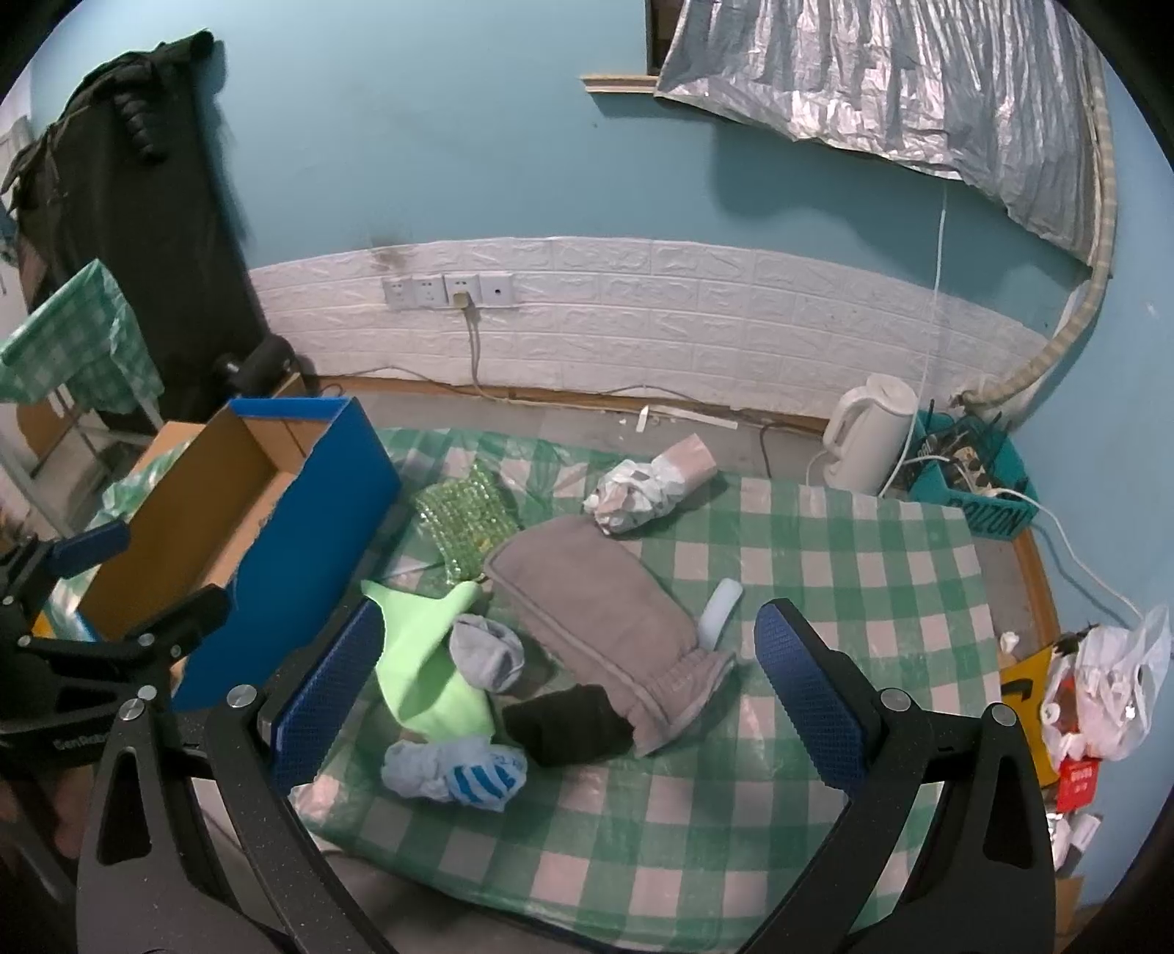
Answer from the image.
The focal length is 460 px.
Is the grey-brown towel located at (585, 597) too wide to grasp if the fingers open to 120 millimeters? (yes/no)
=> No.
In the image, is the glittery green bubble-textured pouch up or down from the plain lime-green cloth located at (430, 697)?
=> Up.
